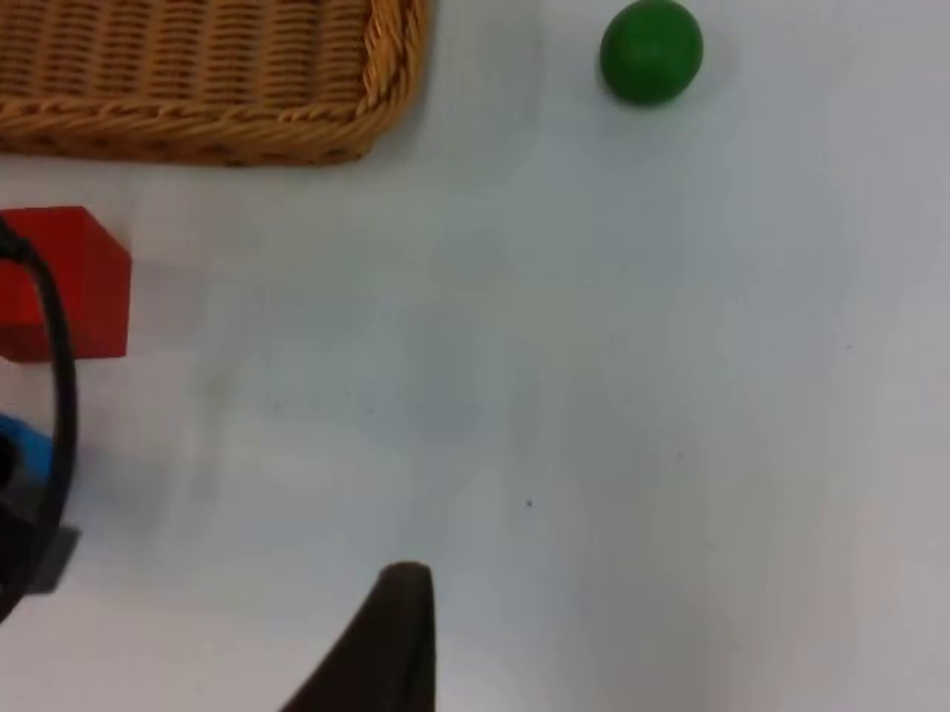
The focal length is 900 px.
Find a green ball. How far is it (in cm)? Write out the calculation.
Pixel: (652, 51)
Edges: (600, 53), (702, 53)
Span in the image = 702 - 600 = 102 px
Real span ~ 4.3 cm
Depth = focal length * real span / span in the image = 900 * 4.3 / 102 = 37.9 cm
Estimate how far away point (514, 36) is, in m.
0.429
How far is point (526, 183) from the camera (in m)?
0.406
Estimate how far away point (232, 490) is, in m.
0.369
